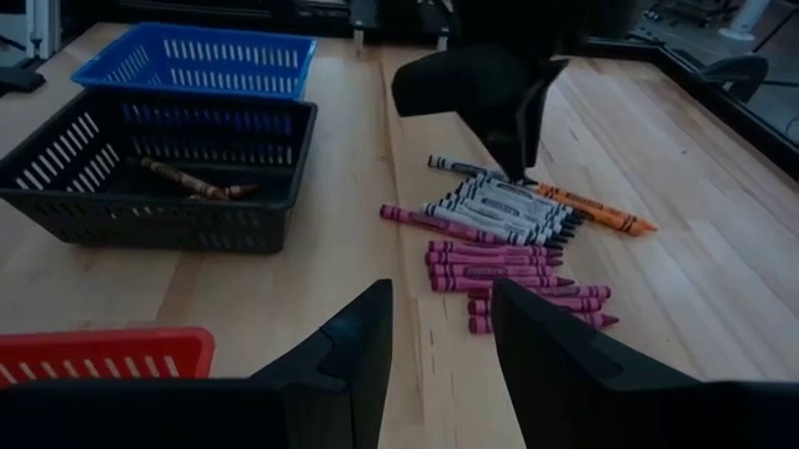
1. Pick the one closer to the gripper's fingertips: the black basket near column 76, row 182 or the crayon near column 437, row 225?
The crayon.
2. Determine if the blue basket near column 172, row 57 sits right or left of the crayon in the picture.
Left.
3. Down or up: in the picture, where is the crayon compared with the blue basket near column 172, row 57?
Down.
